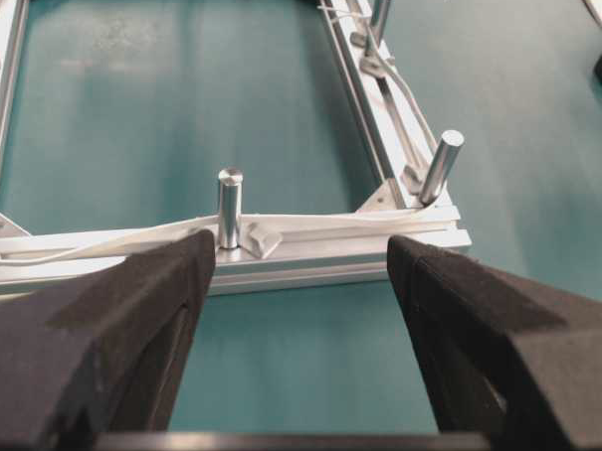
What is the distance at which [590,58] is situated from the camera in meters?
0.560

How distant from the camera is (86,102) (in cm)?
45.3

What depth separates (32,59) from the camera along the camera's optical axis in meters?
0.476

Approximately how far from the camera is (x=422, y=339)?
13.9 centimetres

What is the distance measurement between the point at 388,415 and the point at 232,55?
31.2 cm

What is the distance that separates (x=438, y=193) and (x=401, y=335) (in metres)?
0.088

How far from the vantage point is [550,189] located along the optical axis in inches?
17.67

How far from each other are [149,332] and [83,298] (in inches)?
0.59

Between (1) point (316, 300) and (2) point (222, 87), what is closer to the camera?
(1) point (316, 300)

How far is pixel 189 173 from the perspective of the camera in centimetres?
42.1

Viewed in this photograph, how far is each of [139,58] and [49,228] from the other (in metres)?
0.176

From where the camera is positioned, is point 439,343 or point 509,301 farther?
point 439,343

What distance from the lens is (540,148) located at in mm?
476

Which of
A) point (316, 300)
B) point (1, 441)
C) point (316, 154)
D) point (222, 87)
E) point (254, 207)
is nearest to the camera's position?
point (1, 441)

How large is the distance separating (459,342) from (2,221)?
0.306 metres

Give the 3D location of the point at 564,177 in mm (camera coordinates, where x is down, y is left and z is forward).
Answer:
(-35, -190, 458)

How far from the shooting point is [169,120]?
0.450m

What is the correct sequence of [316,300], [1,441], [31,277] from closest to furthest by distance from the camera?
[1,441] → [31,277] → [316,300]

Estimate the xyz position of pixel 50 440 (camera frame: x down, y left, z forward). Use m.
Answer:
(0.029, 0.033, 0.083)

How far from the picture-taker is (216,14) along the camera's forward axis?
1.773ft

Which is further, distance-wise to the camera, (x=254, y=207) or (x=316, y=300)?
(x=254, y=207)

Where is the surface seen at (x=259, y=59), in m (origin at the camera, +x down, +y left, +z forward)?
(-0.134, 0.033, 0.506)

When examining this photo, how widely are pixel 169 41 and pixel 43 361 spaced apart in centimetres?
45.8
